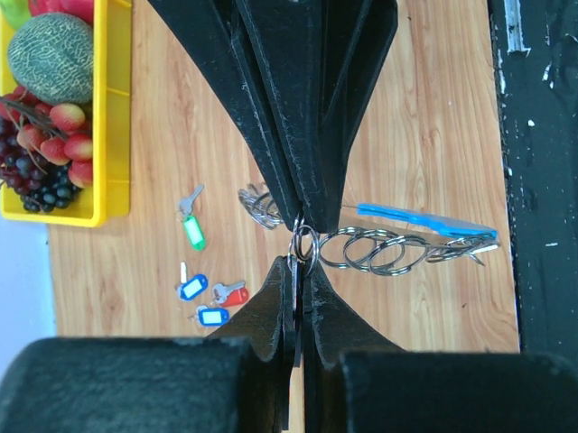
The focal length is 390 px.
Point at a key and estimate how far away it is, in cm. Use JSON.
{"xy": [229, 295], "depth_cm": 48.8}
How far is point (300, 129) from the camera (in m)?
0.105
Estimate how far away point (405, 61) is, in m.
0.384
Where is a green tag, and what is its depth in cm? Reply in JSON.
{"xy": [192, 229], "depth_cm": 51.1}
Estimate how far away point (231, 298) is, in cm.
48.7
